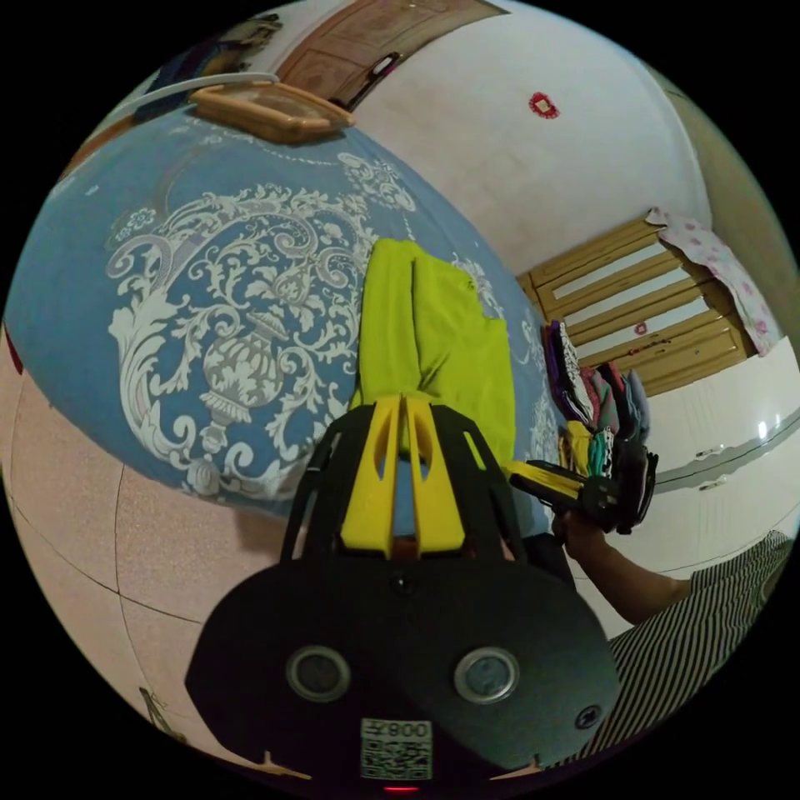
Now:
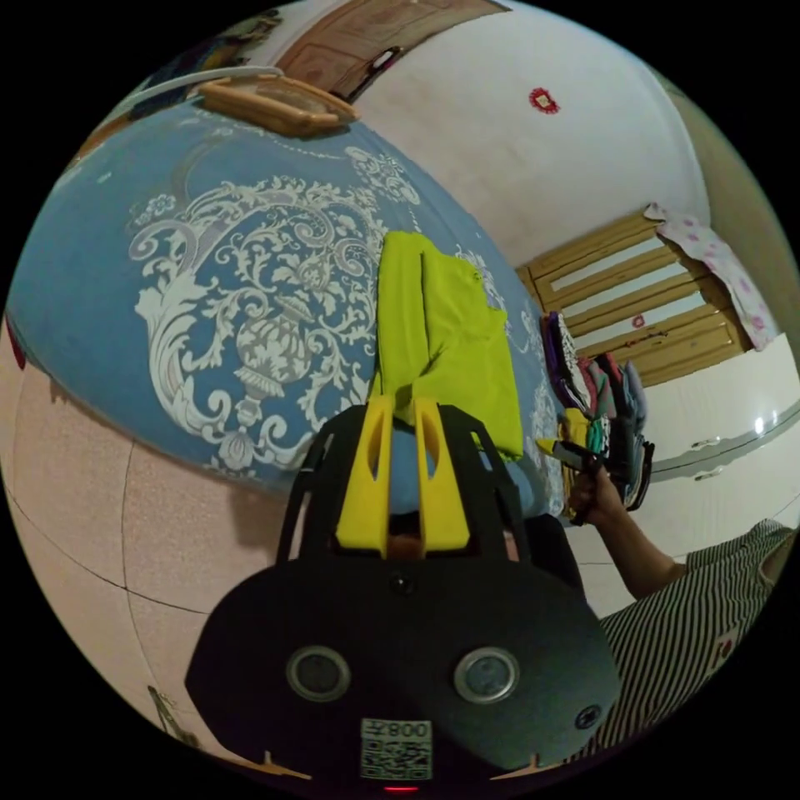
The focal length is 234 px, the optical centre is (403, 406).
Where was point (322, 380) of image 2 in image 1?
[293, 403]
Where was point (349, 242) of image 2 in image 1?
[333, 251]
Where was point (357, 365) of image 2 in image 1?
[334, 385]
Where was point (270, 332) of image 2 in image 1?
[240, 352]
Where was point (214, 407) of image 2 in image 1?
[180, 434]
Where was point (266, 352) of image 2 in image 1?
[234, 374]
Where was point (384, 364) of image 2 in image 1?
[366, 383]
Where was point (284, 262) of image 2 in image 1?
[260, 276]
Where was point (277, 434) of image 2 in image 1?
[242, 462]
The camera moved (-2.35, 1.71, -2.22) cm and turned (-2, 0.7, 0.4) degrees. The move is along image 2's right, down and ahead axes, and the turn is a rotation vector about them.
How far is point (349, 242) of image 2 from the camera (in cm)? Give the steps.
In image 1: (333, 251)
Lens distortion: too large to triangulate
Depth by eye ~ 30.5 cm
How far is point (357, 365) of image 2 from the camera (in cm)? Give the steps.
In image 1: (334, 385)
Lens distortion: small
With the camera's turn undone = (334, 385) rotated by (2, -0.7, -0.4) degrees = (330, 377)
Shift in x = 330 - 357 = -27 px
Pixels from centre = 330 - 403 = -73 px
Depth = (focal length * move right - pixels from centre * move ahead) / shift = (234 * (-2.35) - (-73) * (-2.22)) / (-27) = (-549.9 - 162.06) / (-27) = -711.96 / (-27) = 26.4 cm
